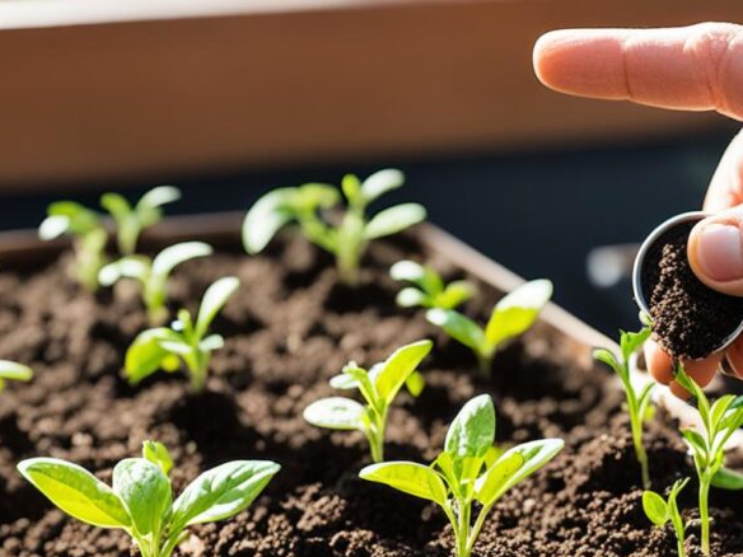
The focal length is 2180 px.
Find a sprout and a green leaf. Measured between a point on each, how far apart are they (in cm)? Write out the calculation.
Sprout: at (149, 496), depth ~ 51.5 cm
Green leaf: at (75, 491), depth ~ 52.2 cm
Offset across the image ~ 1.9 cm
Depth offset = 52.2 - 51.5 = 0.7 cm
Distance = sqrt(offset across the image**2 + depth offset**2) = sqrt(1.9**2 + 0.7**2) = 2.0 cm
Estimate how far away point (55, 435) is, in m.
0.641
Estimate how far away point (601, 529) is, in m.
0.560
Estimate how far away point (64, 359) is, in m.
0.702
